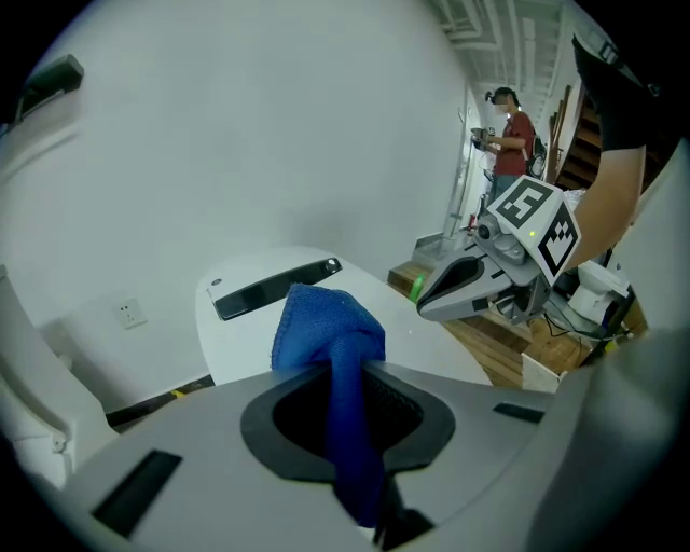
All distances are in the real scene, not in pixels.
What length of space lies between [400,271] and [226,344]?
1.128m

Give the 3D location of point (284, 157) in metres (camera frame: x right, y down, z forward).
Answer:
(-0.182, -0.350, 0.402)

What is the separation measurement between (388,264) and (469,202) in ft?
8.222

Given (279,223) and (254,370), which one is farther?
(279,223)

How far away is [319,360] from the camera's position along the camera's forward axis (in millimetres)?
101

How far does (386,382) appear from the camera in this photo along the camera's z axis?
72mm

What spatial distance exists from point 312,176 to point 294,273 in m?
0.362

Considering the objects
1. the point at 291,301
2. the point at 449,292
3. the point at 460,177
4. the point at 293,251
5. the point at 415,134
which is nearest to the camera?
the point at 291,301

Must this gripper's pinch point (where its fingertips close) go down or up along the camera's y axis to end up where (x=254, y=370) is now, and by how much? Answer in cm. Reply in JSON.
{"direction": "down", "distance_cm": 7.4}

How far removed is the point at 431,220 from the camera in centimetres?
138.8

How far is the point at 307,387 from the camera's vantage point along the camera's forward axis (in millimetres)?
75

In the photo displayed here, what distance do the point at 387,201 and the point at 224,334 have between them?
889 millimetres

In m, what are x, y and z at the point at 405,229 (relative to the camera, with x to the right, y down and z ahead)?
(0.424, -0.334, 1.086)

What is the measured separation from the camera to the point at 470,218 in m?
3.109

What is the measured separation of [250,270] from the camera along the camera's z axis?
32.9 centimetres

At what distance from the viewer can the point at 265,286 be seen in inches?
11.52

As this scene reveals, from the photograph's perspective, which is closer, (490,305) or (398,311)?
(490,305)

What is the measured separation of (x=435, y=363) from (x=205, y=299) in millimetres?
437

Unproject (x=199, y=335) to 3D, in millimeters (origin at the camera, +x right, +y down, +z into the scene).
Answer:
(-226, 93, 195)

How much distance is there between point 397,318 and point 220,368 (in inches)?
12.68

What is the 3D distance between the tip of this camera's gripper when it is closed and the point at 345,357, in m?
0.015

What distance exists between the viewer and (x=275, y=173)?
0.407m

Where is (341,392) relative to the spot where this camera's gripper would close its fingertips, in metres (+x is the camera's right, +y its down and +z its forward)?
(-0.011, 0.021, -0.019)

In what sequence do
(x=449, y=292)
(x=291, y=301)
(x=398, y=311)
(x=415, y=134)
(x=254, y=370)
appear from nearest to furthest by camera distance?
(x=291, y=301) → (x=449, y=292) → (x=254, y=370) → (x=398, y=311) → (x=415, y=134)

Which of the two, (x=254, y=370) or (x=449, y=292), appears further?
(x=254, y=370)

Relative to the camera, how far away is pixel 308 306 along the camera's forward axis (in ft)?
0.358

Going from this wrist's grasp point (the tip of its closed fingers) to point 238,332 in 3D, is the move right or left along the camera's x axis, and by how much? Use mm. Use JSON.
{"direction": "left", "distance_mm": 175}
